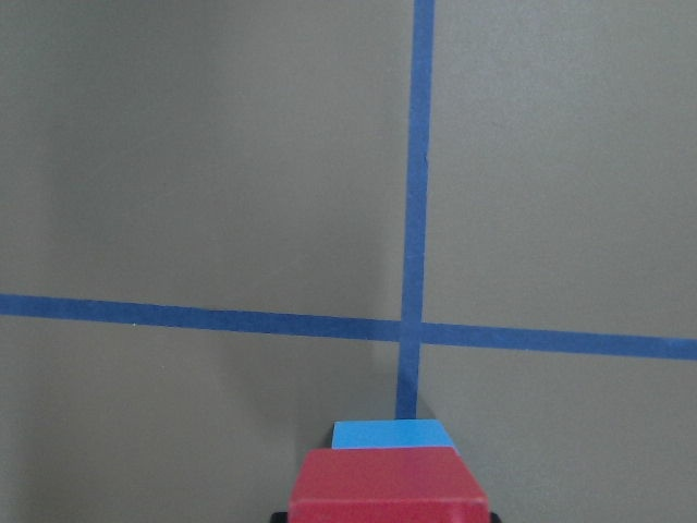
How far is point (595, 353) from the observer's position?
24.2cm

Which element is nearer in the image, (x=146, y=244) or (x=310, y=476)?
(x=310, y=476)

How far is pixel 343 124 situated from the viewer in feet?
0.803

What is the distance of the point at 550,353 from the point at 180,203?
19.2cm

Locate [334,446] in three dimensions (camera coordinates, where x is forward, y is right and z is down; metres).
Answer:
(0.208, -0.006, 0.075)

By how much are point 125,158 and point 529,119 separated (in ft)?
0.645

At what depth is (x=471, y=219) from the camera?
0.243m

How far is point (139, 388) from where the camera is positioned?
0.795ft

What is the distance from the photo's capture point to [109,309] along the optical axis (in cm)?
24.4

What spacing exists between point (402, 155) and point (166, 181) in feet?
0.377

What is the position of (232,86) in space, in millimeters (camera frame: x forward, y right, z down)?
(246, -56, -86)

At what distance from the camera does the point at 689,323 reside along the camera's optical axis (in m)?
0.242

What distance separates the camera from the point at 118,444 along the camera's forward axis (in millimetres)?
242

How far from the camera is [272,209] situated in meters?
0.244

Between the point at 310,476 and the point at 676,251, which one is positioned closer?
the point at 310,476

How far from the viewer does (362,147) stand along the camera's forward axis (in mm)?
245

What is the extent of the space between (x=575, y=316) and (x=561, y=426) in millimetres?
53

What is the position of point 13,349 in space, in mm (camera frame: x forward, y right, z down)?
(243, -162, 41)

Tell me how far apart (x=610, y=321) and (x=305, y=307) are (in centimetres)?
14.6

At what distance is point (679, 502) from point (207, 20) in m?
0.325
